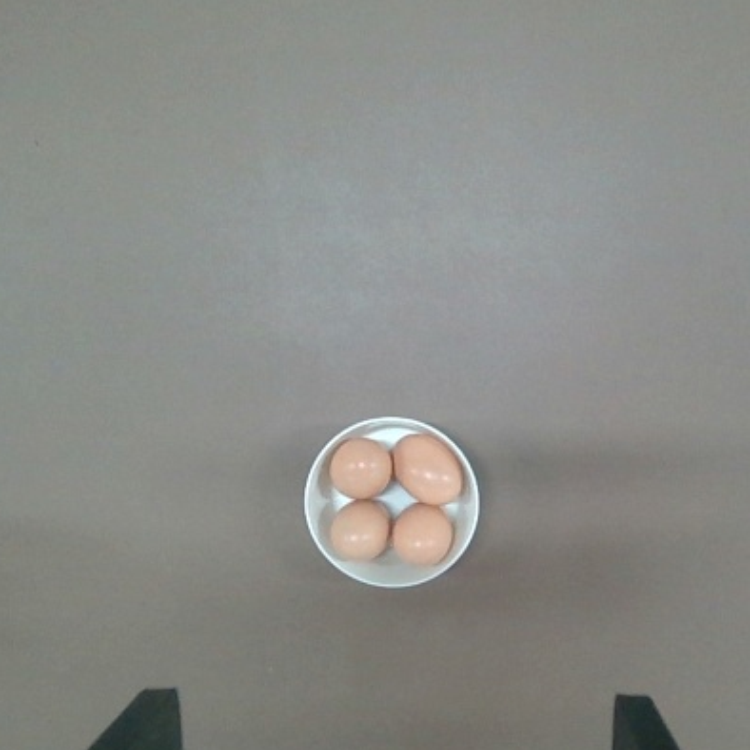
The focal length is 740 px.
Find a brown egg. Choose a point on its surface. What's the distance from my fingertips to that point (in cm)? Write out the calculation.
Where the fingertips would meet: pixel (403, 712), depth ≈ 16.4 cm
Brown egg: pixel (429, 469), depth ≈ 50.1 cm
Forward = object depth − fingertip depth = 50.1 − 16.4 = 33.7 cm
Right of the fingertips ≈ -0.5 cm
Down from the fingertips ≈ -4.3 cm
Distance = √(forward² + right² + down²) = √(33.7² + (-0.5)² + (-4.3)²) = 34.0 cm
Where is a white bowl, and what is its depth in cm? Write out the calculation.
Position in the image: (322, 499)
Opposite edges: (305, 502), (478, 502)
Span in pixels = 478 − 305 = 173 px
Physical span ≈ 12.0 cm
Depth = focal length × physical span / span in pixels = 740 × 12.0 / 173 = 51.3 cm
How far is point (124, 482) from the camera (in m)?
0.546
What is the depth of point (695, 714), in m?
0.574
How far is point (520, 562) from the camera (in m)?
0.556
